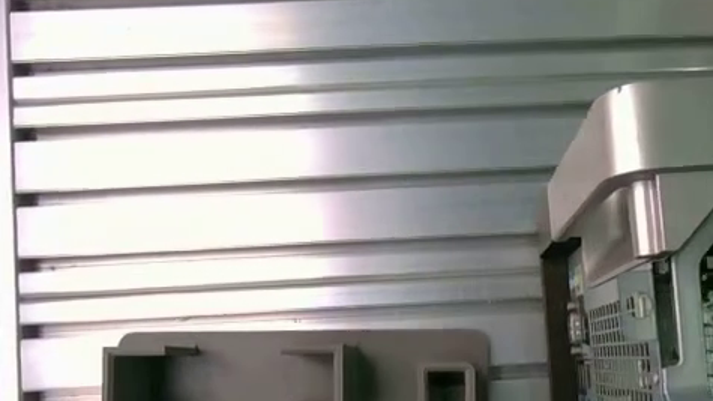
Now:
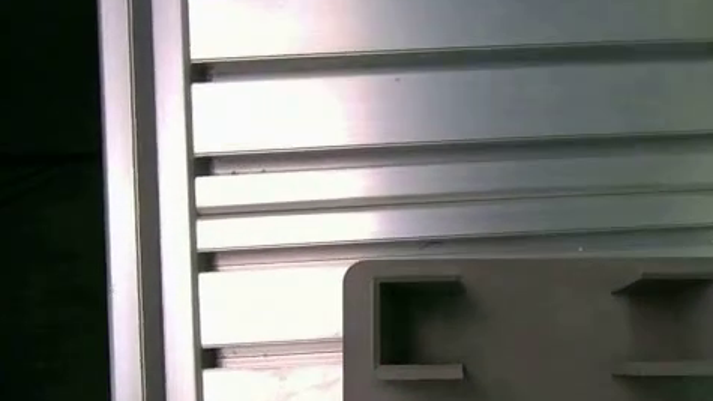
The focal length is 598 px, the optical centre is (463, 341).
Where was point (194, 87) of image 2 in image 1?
[19, 211]
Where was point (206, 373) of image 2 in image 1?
out of view
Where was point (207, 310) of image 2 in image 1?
[28, 365]
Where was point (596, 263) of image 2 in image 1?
[290, 334]
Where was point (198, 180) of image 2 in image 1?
[22, 276]
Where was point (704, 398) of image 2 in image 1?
out of view
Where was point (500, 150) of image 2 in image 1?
[231, 255]
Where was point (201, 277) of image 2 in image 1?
[23, 342]
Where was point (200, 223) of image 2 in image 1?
[23, 305]
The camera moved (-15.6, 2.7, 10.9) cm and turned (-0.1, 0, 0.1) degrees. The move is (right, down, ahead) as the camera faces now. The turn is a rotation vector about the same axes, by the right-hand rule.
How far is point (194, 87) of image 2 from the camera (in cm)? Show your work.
Same point in image 1: (19, 211)
Lens distortion: too large to triangulate
Depth by eye ≈ 24.8 cm
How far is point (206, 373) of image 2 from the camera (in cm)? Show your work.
Same point in image 1: out of view, so can't triangulate
Depth by eye ≈ 24.4 cm
